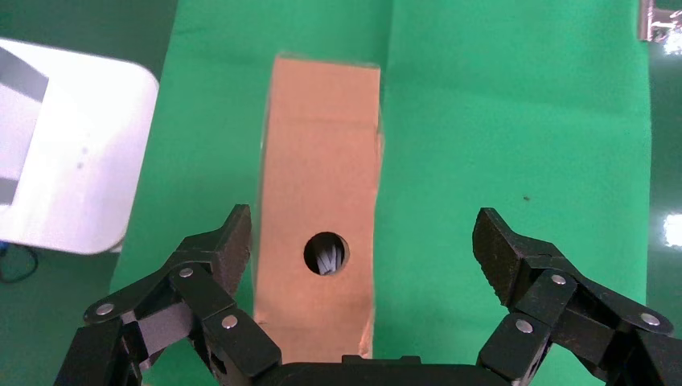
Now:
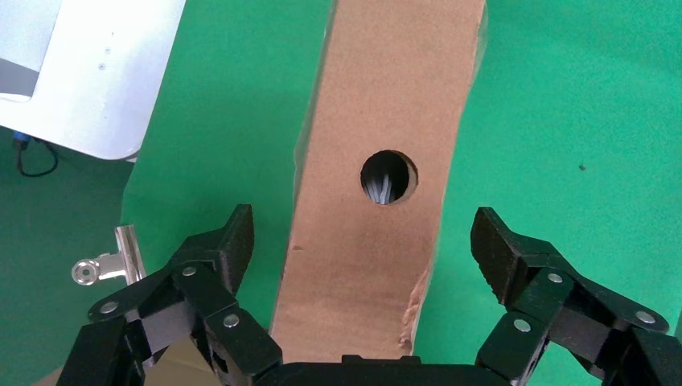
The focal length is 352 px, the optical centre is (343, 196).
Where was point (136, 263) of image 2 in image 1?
hidden
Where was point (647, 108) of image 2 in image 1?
[572, 139]
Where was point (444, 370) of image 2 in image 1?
on the gripper
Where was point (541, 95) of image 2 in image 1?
[481, 139]
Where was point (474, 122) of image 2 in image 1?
[427, 171]
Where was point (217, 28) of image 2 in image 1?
[188, 119]
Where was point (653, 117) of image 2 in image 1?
[578, 146]
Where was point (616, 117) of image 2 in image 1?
[548, 150]
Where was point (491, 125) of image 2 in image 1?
[443, 171]
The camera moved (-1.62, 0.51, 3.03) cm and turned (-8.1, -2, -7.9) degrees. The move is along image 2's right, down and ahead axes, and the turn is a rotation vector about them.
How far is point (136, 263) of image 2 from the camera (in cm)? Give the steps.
Match in image 1: hidden, so can't triangulate
Depth by eye ≈ 34.1 cm
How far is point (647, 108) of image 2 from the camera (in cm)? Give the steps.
Match in image 1: (572, 139)
Lens distortion: small
Without the rotation = (572, 139) rotated by (8.1, 2, 7.9) degrees = (606, 120)
Shift in x = 606 - 647 = -41 px
Pixels from centre = 606 - 343 = 263 px
Depth = (focal length × move right - pixels from centre × move ahead) / shift = (352 × (-1.62) - 263 × 3.03) / (-41) = (-570.24 - 796.89) / (-41) = -1367.13 / (-41) = 33.3 cm
